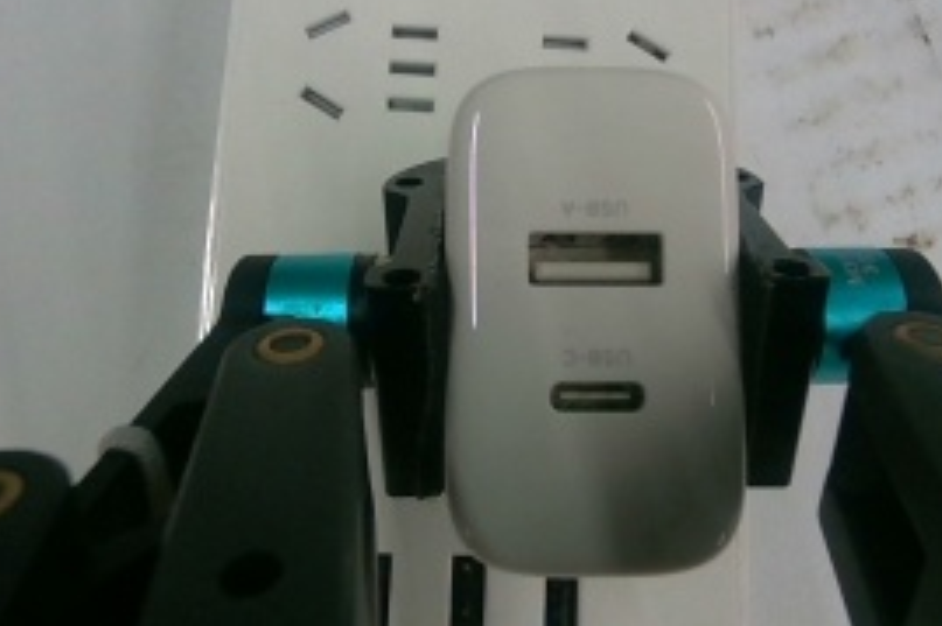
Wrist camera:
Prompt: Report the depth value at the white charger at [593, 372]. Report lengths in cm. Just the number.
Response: 8.8

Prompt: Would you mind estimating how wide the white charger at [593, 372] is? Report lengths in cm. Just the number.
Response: 3.4

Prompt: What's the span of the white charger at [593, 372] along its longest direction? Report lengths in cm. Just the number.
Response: 5.9

